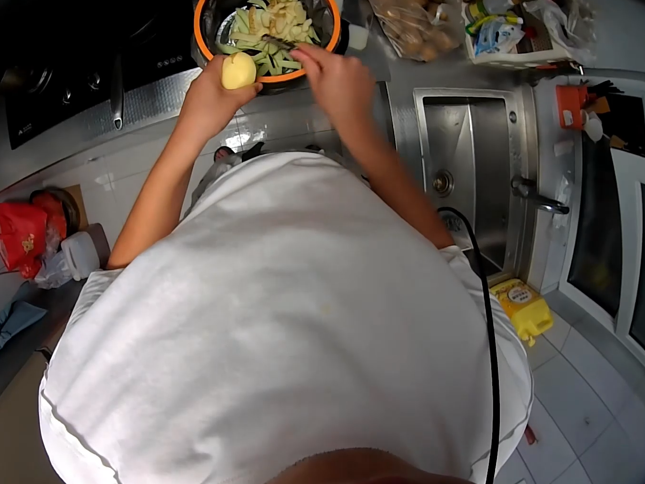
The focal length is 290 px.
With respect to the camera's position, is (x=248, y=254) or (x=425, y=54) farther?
(x=425, y=54)

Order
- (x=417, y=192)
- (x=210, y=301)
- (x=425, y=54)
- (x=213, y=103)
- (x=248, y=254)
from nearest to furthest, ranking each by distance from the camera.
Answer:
(x=210, y=301) < (x=248, y=254) < (x=213, y=103) < (x=417, y=192) < (x=425, y=54)

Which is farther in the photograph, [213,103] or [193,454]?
[213,103]

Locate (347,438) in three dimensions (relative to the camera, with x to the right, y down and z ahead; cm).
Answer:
(2.1, 11.9, 15.1)

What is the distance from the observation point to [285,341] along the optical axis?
0.205 meters

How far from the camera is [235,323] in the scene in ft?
0.693

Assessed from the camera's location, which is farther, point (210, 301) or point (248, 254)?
point (248, 254)

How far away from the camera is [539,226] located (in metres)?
0.861

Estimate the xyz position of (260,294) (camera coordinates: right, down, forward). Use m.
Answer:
(-0.049, 0.043, 0.231)

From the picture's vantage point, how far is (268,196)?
1.142 ft

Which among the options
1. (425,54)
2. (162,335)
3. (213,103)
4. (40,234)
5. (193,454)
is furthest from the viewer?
(40,234)

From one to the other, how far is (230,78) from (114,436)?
0.414 meters

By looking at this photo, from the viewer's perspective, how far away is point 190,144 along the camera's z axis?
318 mm

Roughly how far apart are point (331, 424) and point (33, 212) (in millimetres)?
1645

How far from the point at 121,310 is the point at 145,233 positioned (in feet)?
0.538

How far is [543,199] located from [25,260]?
2.257 metres

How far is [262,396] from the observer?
0.560 ft

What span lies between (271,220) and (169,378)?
0.183m

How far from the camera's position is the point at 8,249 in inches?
29.38

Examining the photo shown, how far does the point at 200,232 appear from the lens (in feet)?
0.898

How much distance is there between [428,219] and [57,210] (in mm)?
1618

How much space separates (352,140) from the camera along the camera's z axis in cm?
37.7

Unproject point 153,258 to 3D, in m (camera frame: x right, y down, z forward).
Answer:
(-0.155, 0.016, 0.238)
